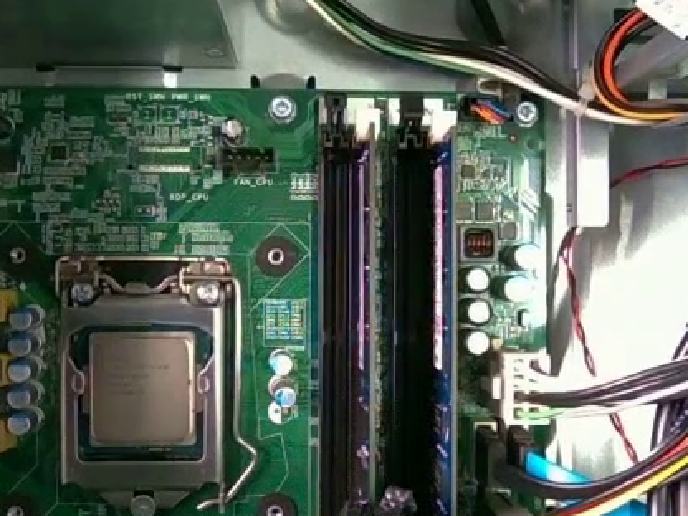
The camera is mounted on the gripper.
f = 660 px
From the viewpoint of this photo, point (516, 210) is 19.7 cm away.
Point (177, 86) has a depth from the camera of 20.0 cm.
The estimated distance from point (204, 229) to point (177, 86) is 4.5 cm.
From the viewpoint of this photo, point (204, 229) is 19.3 cm away.
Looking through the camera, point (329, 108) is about 19.1 cm away.
